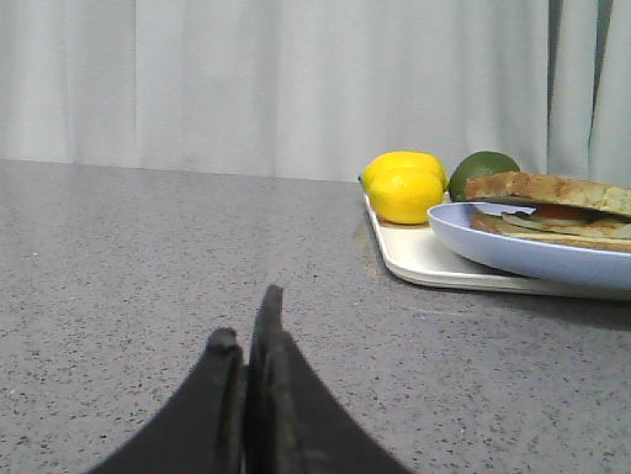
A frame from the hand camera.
The real width of the lemon near x=402, y=191 is roughly 0.068 m.
Of the lemon near x=402, y=191 and the sandwich, the more distant from the viewpoint is the lemon.
The vector from the tray near x=417, y=257 to the bread near x=504, y=188 has a length of 0.092 m.
